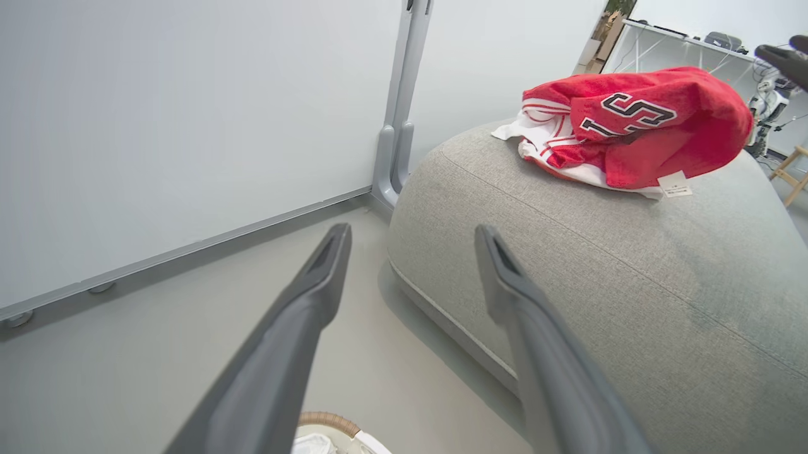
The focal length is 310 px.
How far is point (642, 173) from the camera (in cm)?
34.4
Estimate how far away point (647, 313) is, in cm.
30.3
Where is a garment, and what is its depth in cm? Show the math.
Location: (618, 130)
Opposite edges: (618, 73), (627, 190)
Size in the image = √((627 - 618)² + (190 - 73)²) = 117 px
Actual size ≈ 13.6 cm
Depth = focal length × actual size / size in the image = 310 × 13.6 / 117 = 36.0 cm
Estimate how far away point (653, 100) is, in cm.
30.1
